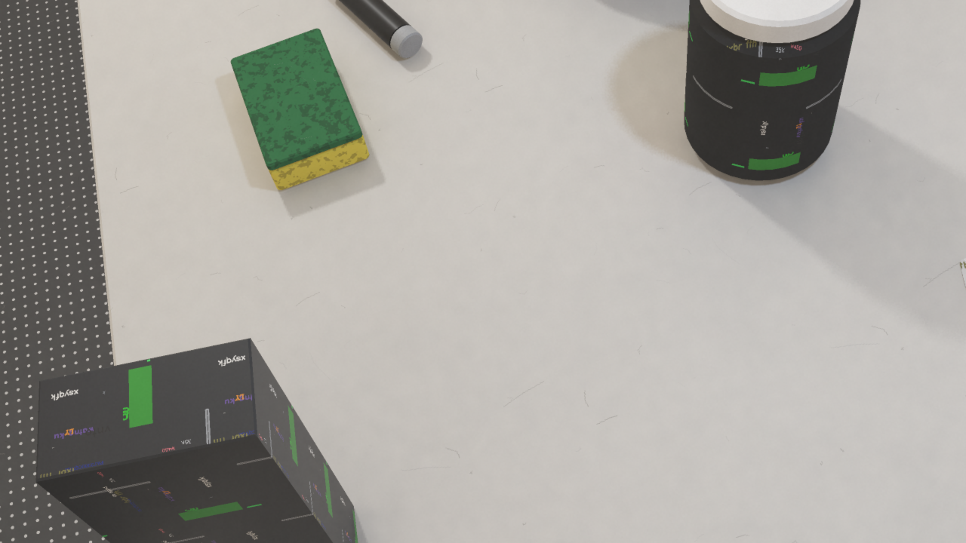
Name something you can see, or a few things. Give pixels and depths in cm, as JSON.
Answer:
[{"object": "box", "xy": [188, 453], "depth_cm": 41.2}]

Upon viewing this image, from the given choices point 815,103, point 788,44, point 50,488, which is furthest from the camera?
point 815,103

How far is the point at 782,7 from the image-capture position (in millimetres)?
551

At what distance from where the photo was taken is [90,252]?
157.3 centimetres

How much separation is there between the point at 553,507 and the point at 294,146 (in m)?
0.25

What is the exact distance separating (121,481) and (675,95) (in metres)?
0.40

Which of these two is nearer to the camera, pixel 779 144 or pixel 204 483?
pixel 204 483

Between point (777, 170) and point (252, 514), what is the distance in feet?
1.11

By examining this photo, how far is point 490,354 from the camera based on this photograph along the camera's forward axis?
2.032ft

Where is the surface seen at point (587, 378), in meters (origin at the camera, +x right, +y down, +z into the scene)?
(0.053, 0.054, 0.606)

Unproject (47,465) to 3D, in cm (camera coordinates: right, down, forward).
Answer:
(-15.1, 6.7, 41.3)

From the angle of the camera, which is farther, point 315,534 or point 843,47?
point 843,47

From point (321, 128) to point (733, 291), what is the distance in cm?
24.6

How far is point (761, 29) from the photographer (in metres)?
0.55

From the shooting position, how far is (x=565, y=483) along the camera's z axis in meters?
0.58

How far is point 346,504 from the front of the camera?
0.56 m

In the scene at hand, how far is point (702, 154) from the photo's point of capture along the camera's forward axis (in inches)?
25.79

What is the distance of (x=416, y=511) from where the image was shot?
58.0 centimetres
